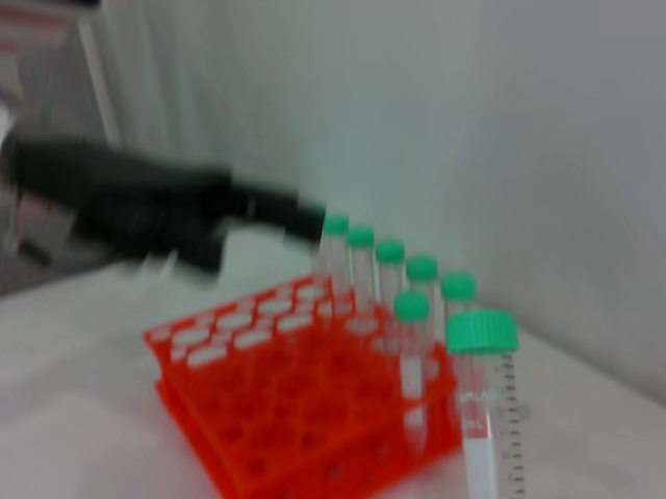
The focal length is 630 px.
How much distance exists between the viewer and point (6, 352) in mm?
584

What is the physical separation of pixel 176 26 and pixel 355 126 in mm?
492

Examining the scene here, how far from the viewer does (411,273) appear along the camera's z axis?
42.6cm

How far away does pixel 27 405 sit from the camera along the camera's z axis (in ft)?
1.665

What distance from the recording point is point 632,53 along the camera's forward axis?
42.6 centimetres

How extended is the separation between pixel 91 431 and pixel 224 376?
10.6cm

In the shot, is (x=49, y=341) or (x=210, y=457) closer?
(x=210, y=457)

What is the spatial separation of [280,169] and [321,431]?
1.786ft

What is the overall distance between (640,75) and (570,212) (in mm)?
117

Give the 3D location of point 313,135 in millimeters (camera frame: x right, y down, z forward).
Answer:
(-33, -144, 783)

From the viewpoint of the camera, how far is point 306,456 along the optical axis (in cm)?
36.8

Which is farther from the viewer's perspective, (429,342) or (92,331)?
(92,331)

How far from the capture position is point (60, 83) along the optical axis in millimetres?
1537

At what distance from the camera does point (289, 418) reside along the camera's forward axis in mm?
414

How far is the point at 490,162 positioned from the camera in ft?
1.826

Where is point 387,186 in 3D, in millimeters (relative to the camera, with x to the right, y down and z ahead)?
(52, -71, 691)

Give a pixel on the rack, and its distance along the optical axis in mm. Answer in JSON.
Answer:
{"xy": [303, 406], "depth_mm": 425}
